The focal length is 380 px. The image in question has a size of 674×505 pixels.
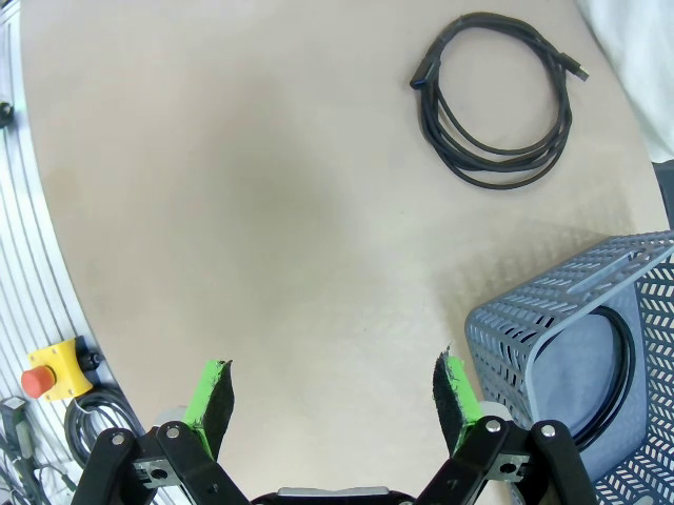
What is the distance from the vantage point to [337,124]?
297mm

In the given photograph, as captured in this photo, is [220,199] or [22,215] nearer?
[220,199]

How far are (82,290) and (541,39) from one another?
1.617ft

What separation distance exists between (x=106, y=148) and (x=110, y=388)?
0.327 m

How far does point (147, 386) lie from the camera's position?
0.302 meters

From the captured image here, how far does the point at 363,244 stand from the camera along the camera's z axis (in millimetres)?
303

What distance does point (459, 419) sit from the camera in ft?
0.318

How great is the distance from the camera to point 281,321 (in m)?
0.304

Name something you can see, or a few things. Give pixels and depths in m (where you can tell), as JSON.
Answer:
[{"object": "cable", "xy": [495, 100]}, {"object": "black coil", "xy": [623, 368], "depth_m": 0.313}]

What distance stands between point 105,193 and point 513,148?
36.4 cm

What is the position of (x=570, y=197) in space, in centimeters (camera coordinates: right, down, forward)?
(22.0, -5.9, 30.9)

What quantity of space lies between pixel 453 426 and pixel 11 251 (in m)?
0.626

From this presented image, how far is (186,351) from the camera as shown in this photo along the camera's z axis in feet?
0.990

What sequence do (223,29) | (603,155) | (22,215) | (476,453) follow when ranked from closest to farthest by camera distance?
1. (476,453)
2. (223,29)
3. (603,155)
4. (22,215)

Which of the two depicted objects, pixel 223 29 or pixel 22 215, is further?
pixel 22 215

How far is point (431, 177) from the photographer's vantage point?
0.993 ft

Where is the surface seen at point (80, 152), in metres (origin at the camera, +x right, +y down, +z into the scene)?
(-0.238, -0.100, 0.287)

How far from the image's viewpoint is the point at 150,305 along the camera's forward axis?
0.298 meters
